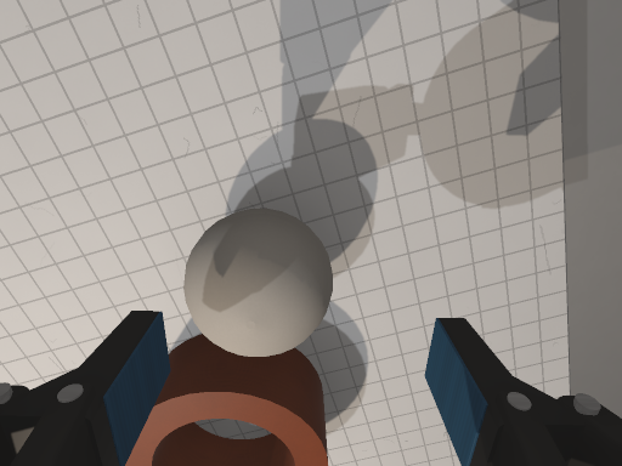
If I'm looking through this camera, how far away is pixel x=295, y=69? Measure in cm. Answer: 16.2cm from the camera.
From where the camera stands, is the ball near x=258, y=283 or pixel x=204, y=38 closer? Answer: The ball near x=258, y=283 is nearer the lens.
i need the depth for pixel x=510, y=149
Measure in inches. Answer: I'd say 7.0in.
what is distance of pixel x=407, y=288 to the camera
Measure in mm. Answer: Estimated at 206mm.
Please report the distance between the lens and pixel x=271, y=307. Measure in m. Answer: I'd say 0.132m.
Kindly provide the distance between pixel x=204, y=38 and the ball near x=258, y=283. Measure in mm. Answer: The distance is about 111mm.
